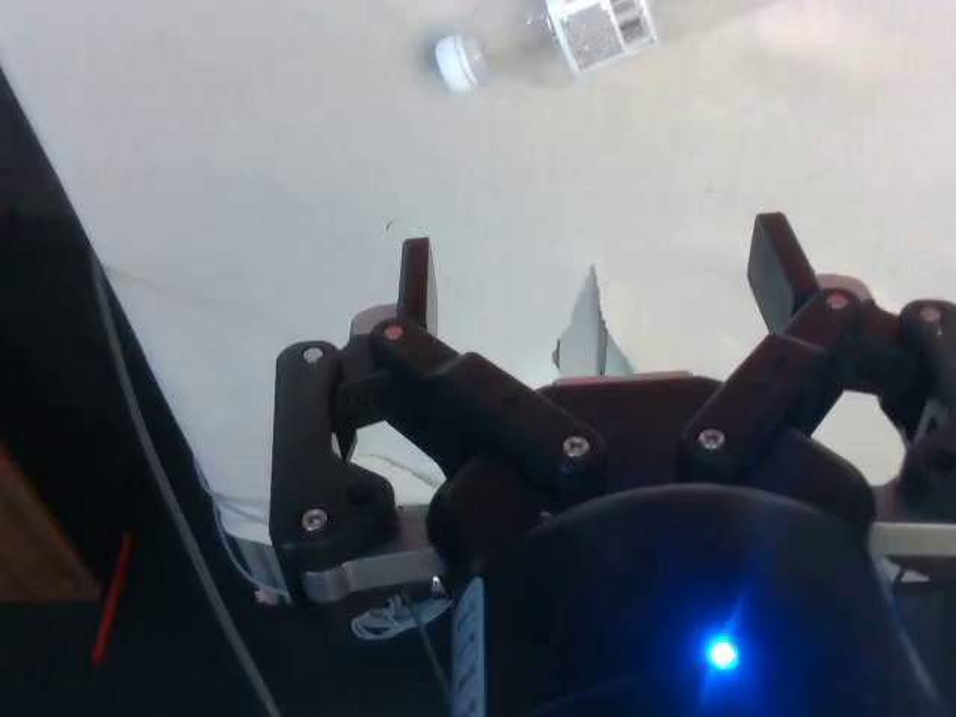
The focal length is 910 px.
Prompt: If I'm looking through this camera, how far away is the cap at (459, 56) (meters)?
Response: about 0.515 m

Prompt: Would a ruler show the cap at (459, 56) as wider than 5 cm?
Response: nope

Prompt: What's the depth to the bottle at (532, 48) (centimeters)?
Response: about 56.0 cm

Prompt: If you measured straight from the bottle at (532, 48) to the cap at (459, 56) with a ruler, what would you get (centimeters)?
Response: about 6.6 cm

